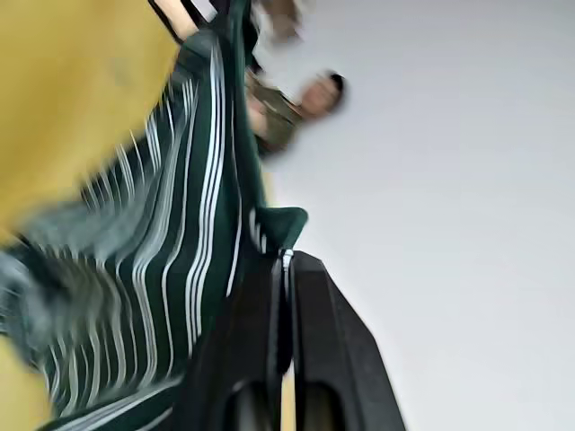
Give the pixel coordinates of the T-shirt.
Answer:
(172,270)

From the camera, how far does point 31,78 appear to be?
1.334 feet

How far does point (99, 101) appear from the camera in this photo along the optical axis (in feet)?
1.704

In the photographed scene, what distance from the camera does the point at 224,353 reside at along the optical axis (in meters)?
0.059

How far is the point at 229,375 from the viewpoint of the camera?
0.056 metres

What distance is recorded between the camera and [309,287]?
2.80 inches

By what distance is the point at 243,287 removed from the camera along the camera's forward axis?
70mm

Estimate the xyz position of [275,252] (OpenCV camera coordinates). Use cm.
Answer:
(-0.4, 0.6, 8.7)

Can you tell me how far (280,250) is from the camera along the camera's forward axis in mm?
92

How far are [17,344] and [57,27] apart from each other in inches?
21.01

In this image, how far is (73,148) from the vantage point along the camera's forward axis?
0.444m

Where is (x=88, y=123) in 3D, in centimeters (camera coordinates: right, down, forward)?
(-35.4, -19.6, 48.5)
